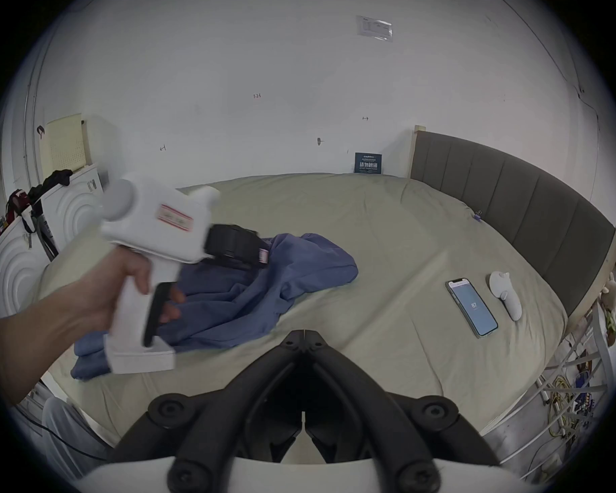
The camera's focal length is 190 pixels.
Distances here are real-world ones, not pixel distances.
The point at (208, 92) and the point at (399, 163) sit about 1.230 meters from each other.
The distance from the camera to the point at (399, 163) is 1.080 meters.
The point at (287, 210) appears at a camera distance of 0.588 meters.
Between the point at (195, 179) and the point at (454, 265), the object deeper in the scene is the point at (195, 179).
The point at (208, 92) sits 0.742 meters from the camera.
